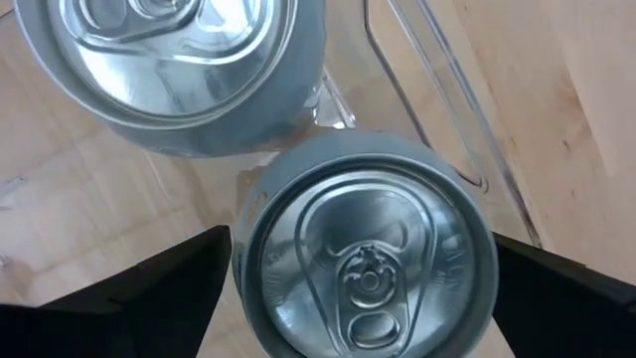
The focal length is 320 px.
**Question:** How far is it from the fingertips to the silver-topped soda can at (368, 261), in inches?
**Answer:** 1.4 inches in a straight line.

